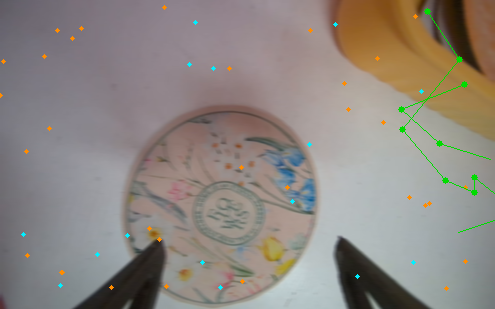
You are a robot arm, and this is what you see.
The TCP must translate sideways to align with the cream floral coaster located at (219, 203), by 25mm left.
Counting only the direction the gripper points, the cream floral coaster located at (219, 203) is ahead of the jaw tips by 56mm.
